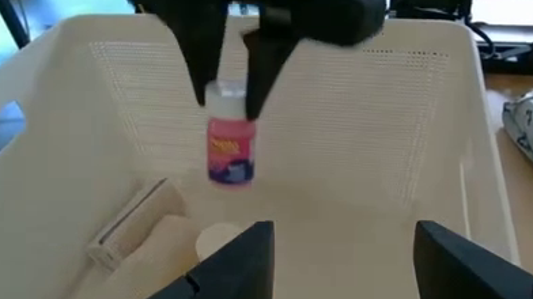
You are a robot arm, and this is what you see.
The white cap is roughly 0.03 meters across.
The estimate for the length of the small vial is 0.08 meters.
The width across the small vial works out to 0.04 meters.
